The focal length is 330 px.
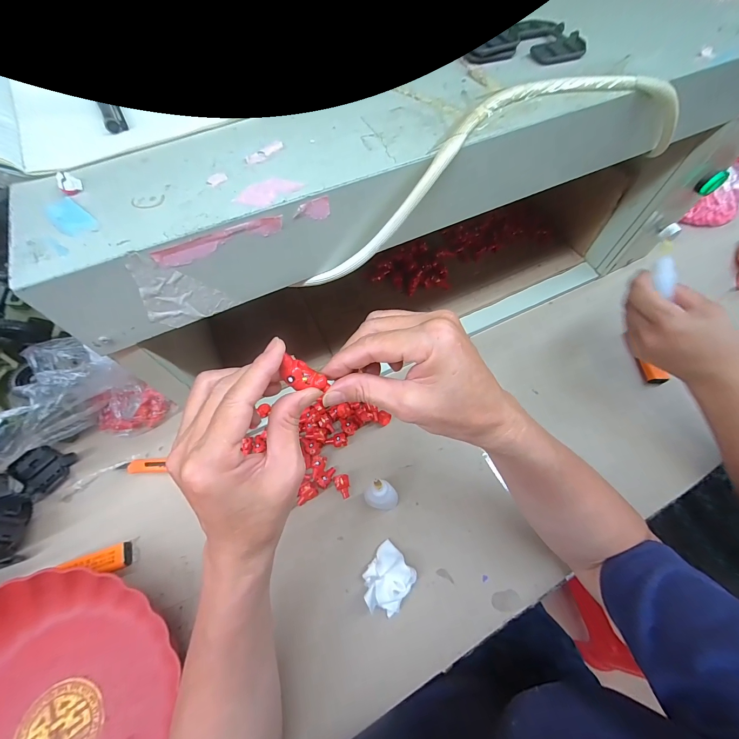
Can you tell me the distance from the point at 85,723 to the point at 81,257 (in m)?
0.395

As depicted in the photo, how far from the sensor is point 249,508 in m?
0.181

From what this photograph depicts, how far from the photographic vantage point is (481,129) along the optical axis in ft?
0.699

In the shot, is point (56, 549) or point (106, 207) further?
point (56, 549)

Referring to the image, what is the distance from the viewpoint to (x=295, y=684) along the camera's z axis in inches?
11.86

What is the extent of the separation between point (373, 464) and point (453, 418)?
0.221 metres

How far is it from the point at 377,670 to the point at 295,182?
0.404m

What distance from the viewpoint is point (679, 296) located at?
0.352 metres

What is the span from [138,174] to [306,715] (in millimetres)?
435

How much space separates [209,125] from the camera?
22.4 centimetres

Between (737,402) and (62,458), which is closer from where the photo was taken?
(737,402)

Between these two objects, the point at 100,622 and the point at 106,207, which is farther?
the point at 100,622

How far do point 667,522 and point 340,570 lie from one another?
564 mm

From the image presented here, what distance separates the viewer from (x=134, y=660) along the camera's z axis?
0.307 m

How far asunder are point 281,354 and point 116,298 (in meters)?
0.096

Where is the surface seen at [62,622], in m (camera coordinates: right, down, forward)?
(-0.298, 0.245, 0.323)

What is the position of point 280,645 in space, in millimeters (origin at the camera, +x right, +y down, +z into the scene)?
(-84, 261, 314)

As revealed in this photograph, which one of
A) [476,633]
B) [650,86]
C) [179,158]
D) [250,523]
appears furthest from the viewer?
[476,633]

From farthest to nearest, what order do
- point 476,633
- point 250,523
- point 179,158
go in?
point 476,633
point 179,158
point 250,523

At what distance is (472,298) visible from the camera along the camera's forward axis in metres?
0.477

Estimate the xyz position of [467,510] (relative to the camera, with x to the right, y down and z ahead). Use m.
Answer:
(0.106, 0.152, 0.359)

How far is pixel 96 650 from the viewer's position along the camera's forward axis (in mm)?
315

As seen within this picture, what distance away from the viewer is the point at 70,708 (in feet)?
0.960
